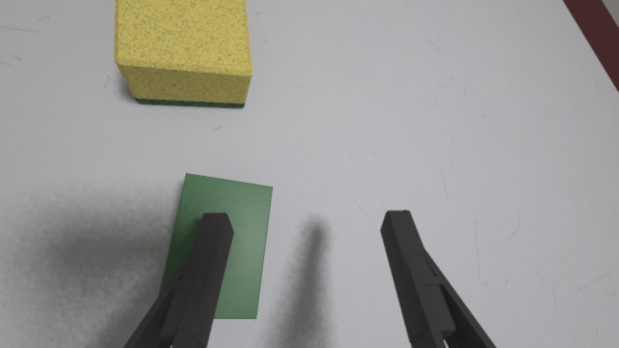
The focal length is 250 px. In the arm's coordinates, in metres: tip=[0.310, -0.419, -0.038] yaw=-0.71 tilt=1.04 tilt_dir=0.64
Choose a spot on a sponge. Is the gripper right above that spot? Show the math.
Sponge: at (184, 51)
Where the gripper would land if lowered straight down: (278, 227)
Error right in the picture ≈ -0.057 m
Error up in the picture ≈ 0.080 m
Picture right, in the arm's axes = (cos(yaw), sin(yaw)) = (cos(-0.71), sin(-0.71)) = (0.758, -0.652)
Picture up, in the arm's axes = (-sin(yaw), cos(yaw)) = (0.652, 0.758)
Move = error right × picture right + error up × picture up = -0.057 × (0.758, -0.652) + 0.080 × (0.652, 0.758) = (0.009, 0.098) m
New position = tip + move = (0.310, -0.419) + (0.009, 0.098) = (0.319, -0.321) m
Length of the move = √(0.009² + 0.098²) = 0.098 m
Lined up (within 0.02 m)? 0.098 ≥ 0.02, so no
